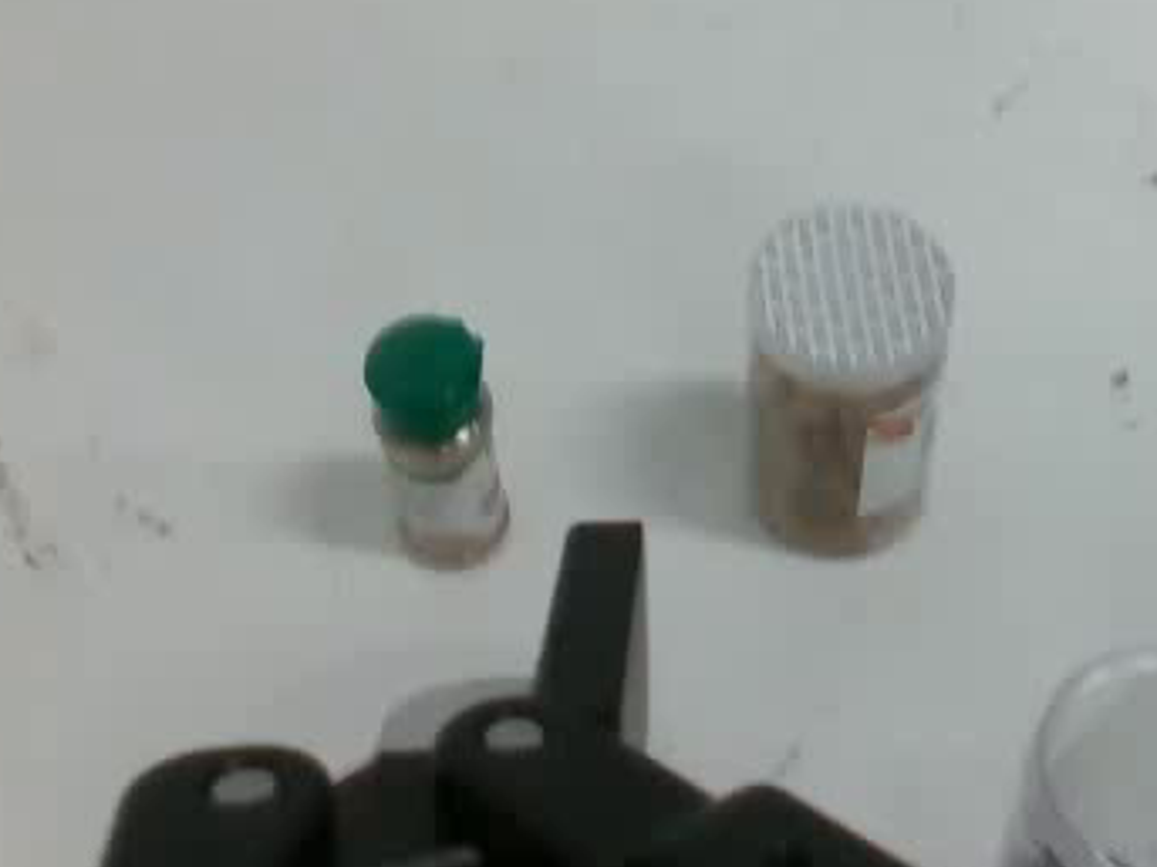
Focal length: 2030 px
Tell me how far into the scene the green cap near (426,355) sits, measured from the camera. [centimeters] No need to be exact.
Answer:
62 centimeters
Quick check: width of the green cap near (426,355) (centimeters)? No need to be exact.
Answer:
3 centimeters
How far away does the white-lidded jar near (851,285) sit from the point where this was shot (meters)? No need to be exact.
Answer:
0.62 meters
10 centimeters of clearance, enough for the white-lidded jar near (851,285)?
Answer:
Yes
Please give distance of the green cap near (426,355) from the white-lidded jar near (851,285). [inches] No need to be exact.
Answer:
5 inches
